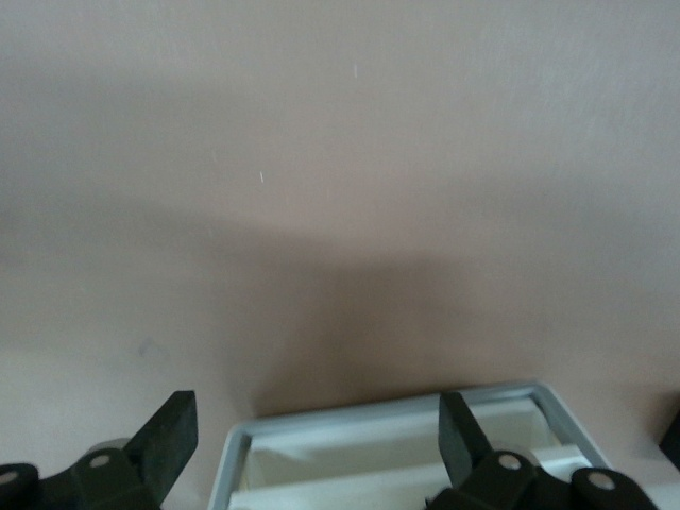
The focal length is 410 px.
Checking: how far is the point at (16, 265) from my camera right now, in centimetres? Tell me briefly.
Maybe 32.0 cm.
How far is the point at (307, 369) from the point at (204, 307), in centimetres? Tell me briefly.
Best guess: 10.2 cm.
What's the camera depth reading for the point at (392, 136), in centimetres? Tell me briefly.
About 28.2 cm.
how far between the point at (16, 265) and the point at (647, 404)
Measure in centimetres. Answer in a sentence.
They're about 55.3 cm apart.
Identify the one closer to the camera: the point at (376, 185) or the point at (307, 369). Tell me briefly.
Looks like the point at (376, 185).
Estimate depth: the point at (204, 307). Measure in centimetres. Tell me briefly.
Roughly 33.4 cm.
Let me know the depth of the point at (436, 431). Measure in centimetres. Tell me briefly.
34.5 cm, roughly.
